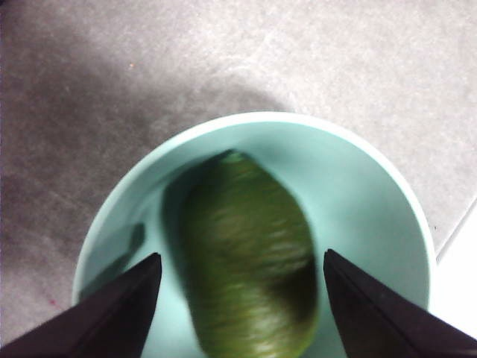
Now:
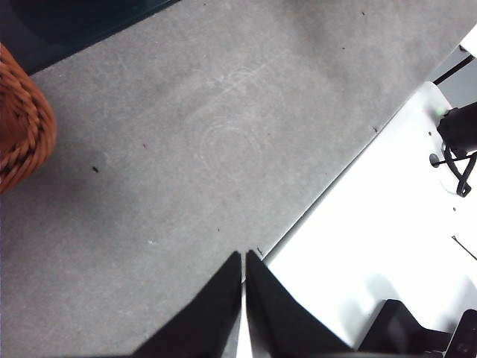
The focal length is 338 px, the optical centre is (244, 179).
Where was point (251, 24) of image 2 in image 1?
out of view
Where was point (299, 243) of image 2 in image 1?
out of view
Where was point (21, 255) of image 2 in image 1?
out of view
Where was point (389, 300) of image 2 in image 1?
out of view
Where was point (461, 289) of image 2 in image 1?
out of view
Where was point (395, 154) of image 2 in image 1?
out of view
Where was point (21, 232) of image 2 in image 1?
out of view
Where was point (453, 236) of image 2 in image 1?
out of view
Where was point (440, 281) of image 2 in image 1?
out of view
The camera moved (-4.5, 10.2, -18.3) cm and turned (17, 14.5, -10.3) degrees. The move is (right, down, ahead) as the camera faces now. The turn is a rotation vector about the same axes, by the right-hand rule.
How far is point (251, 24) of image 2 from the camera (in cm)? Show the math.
Same point in image 1: out of view, so can't triangulate
Depth by eye ≈ 36.4 cm
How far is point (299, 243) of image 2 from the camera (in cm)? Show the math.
Same point in image 1: out of view, so can't triangulate
Depth by eye ≈ 33.8 cm
